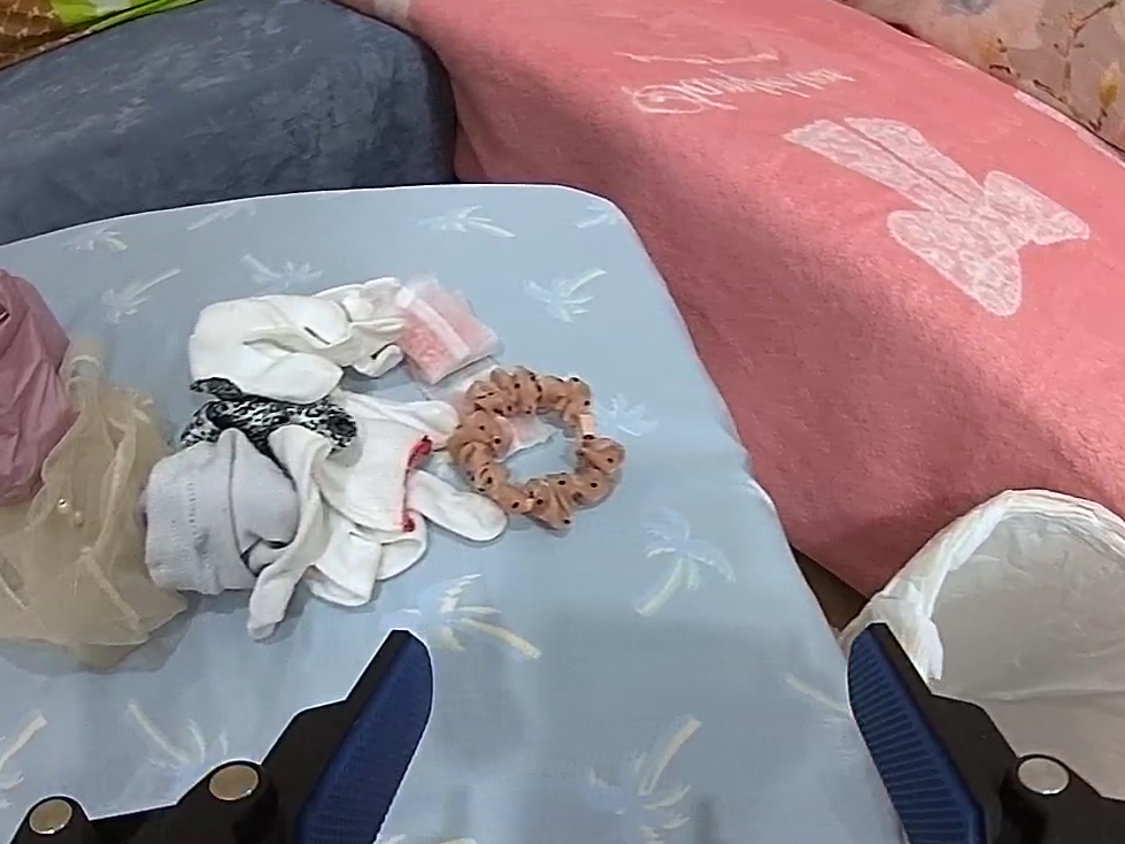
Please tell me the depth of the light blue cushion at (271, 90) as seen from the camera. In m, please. 0.545 meters or so.
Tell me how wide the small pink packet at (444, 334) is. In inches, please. Best guess: 1.5 inches.
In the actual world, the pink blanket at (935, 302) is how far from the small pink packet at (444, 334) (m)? Approximately 0.282 meters.
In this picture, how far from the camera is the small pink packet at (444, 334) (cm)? Approximately 31.0 centimeters.
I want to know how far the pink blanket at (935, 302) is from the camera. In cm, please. Roughly 39.5 centimeters from the viewpoint.
